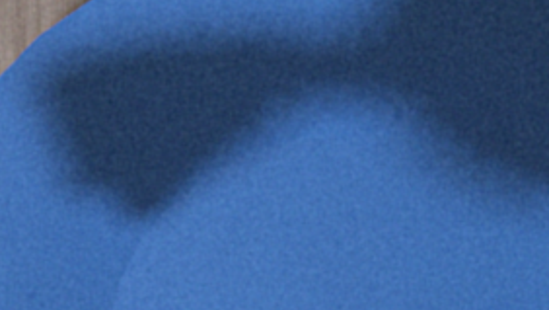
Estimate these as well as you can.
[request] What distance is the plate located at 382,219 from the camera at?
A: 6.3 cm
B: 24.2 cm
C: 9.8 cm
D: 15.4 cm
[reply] D: 15.4 cm
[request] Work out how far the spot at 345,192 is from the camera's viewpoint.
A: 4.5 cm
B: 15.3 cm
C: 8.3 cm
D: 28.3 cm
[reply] B: 15.3 cm
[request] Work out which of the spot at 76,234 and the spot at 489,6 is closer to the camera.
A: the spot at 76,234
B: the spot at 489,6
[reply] B: the spot at 489,6
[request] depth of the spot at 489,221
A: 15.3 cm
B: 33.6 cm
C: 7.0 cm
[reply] A: 15.3 cm
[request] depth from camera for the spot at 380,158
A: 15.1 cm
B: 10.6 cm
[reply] A: 15.1 cm
